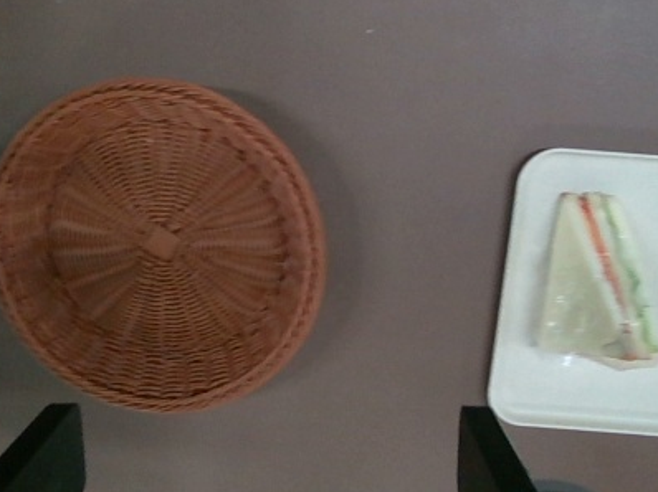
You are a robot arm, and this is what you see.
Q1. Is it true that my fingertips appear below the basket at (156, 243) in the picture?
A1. Yes.

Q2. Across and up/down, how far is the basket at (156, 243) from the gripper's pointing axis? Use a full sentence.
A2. It's 136 mm to the left and 46 mm down in the gripper's frame.

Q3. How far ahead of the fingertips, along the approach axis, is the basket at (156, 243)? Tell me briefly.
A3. About 412 mm.

